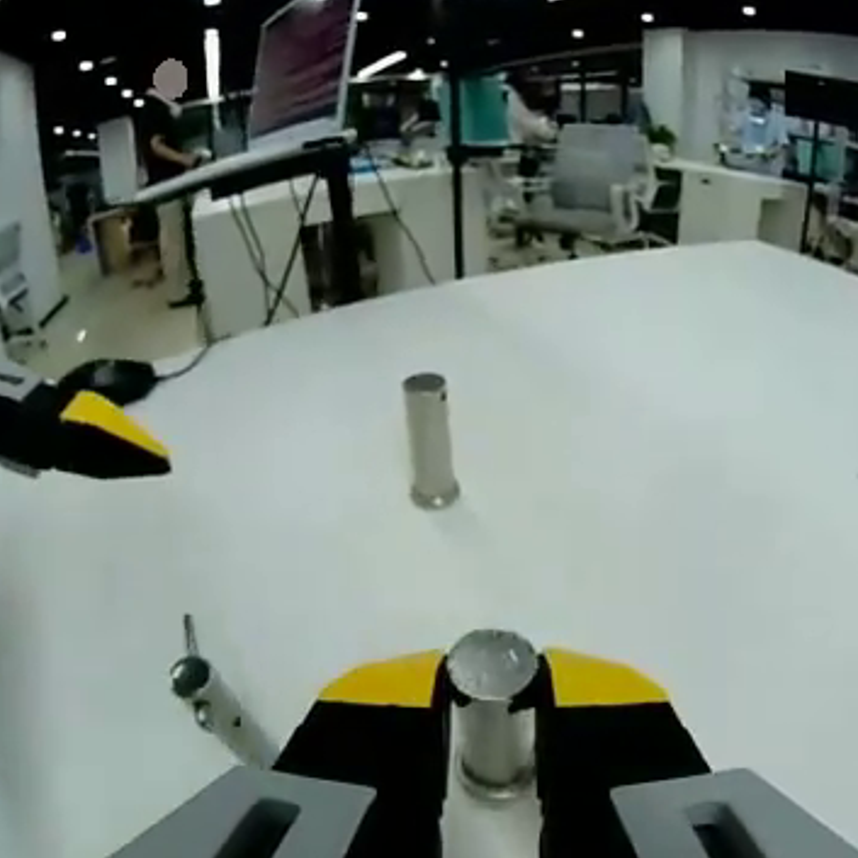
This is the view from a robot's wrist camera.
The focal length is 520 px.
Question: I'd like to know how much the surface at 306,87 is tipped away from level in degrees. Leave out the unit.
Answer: 78

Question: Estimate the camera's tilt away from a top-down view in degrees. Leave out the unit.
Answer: 57

